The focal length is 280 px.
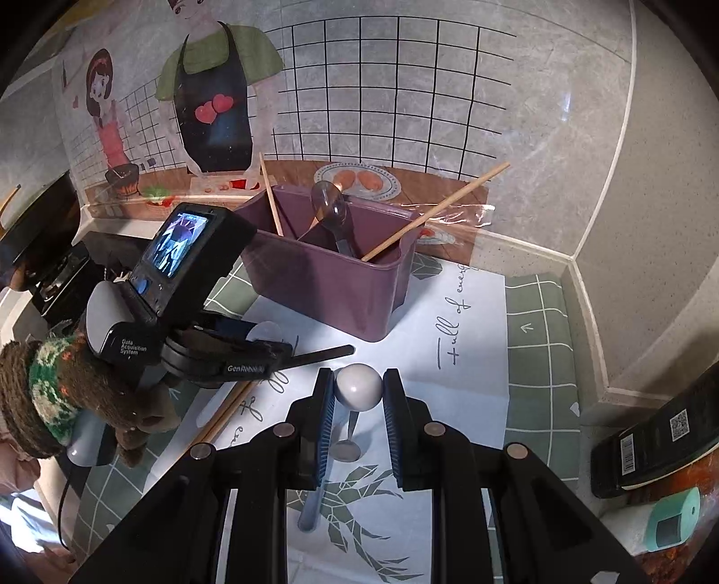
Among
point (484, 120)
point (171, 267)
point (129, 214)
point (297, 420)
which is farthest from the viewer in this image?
point (129, 214)

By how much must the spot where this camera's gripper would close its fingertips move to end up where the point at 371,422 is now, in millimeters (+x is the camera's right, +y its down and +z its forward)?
(11, 66, 97)

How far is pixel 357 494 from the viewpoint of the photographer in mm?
184

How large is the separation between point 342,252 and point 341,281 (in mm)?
60

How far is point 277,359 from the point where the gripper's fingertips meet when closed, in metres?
0.080

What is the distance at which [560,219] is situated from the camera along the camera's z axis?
0.265 meters

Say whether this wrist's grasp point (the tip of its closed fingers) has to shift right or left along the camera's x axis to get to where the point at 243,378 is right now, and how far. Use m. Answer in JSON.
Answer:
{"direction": "left", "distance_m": 0.074}

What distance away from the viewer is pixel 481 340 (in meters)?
0.278

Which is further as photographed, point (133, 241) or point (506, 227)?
point (133, 241)

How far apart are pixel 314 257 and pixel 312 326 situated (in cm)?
9.4

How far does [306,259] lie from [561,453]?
0.970 feet

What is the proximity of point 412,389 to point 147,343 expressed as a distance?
0.216 m

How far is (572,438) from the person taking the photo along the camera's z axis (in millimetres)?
178

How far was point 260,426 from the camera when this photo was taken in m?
0.222

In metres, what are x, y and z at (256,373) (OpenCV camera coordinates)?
(-0.067, 0.045, 0.170)

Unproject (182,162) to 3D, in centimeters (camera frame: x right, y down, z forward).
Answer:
(-31.8, -25.8, 37.7)

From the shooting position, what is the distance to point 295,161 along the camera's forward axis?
13.11 inches

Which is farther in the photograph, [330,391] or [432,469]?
[330,391]

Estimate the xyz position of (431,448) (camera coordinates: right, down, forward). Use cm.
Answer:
(2.1, 4.1, 7.0)

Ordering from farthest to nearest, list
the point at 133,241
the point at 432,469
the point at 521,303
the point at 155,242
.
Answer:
the point at 133,241, the point at 521,303, the point at 155,242, the point at 432,469

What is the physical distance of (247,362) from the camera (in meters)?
0.161

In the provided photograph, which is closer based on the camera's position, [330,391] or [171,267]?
[330,391]

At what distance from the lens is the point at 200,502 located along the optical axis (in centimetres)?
4.4

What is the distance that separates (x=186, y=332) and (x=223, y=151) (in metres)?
0.350

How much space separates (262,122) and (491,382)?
1.368 feet

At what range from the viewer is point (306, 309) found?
29.3 centimetres

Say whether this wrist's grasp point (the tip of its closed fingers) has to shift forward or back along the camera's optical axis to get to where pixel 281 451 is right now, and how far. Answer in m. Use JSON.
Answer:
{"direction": "back", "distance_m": 0.061}
